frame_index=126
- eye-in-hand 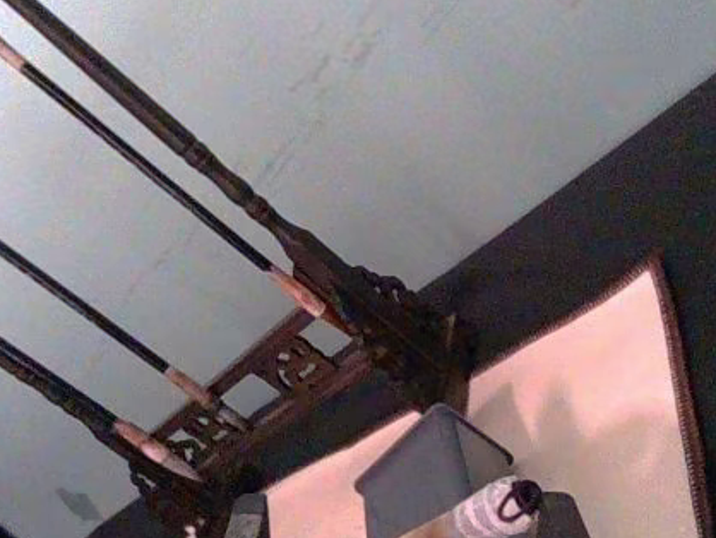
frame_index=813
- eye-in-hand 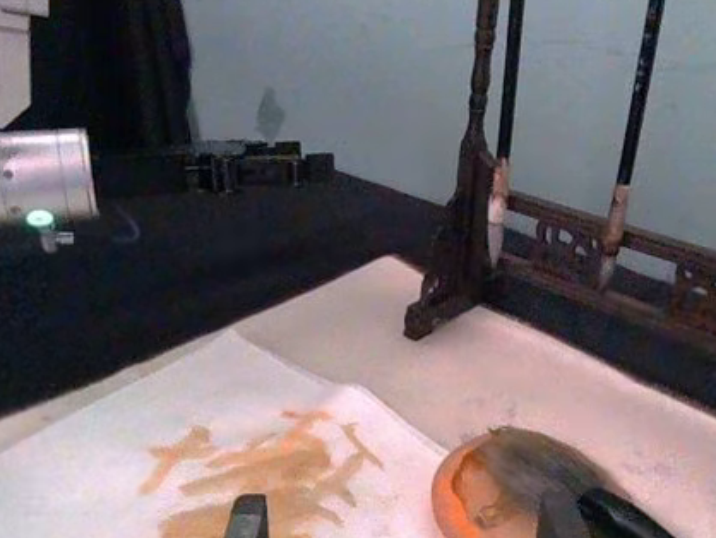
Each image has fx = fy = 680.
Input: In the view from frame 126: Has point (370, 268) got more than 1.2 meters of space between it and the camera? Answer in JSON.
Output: {"value": false}
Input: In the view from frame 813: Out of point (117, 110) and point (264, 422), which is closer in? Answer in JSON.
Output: {"value": "point (264, 422)"}
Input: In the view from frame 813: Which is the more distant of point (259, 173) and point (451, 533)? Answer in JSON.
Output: {"value": "point (259, 173)"}
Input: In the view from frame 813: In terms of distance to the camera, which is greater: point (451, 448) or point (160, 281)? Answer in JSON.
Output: {"value": "point (160, 281)"}
